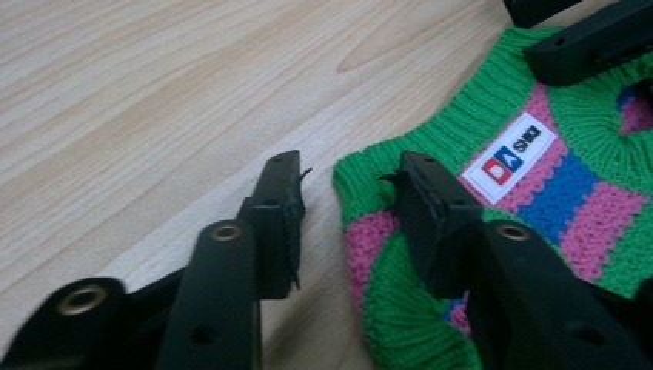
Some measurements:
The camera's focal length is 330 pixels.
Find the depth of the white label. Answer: 11.1cm.
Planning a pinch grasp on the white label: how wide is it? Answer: 1.4cm.
